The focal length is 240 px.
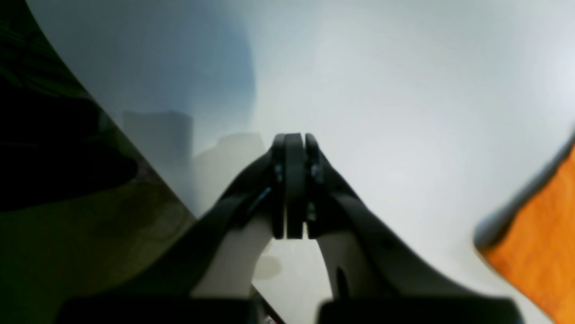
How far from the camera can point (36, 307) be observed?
91.9 centimetres

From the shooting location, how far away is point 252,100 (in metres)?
0.180

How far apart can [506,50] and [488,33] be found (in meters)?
0.017

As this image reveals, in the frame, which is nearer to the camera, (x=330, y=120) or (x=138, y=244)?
(x=330, y=120)

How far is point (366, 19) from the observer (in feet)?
0.579

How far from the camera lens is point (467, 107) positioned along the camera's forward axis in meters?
0.170

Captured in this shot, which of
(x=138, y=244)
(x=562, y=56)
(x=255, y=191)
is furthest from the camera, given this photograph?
(x=138, y=244)

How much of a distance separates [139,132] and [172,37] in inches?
2.98

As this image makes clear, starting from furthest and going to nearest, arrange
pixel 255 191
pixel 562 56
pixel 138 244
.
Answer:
1. pixel 138 244
2. pixel 562 56
3. pixel 255 191

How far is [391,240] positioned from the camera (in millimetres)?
64

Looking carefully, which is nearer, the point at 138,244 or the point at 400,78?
the point at 400,78

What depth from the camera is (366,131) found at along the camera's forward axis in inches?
6.89

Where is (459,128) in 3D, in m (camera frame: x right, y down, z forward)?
(0.117, -0.026, 0.170)

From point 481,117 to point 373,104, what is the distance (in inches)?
2.94

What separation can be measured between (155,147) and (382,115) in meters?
0.169

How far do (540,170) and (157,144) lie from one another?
0.899 ft

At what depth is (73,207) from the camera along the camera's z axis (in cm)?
90.4

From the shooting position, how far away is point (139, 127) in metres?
0.183

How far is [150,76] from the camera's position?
0.184 m

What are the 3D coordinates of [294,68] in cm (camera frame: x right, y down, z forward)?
(0.1, -7.1, 17.9)

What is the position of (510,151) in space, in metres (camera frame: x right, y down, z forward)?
(0.151, -0.009, 0.167)

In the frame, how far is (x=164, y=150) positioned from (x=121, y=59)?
78mm

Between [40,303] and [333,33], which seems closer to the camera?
[333,33]
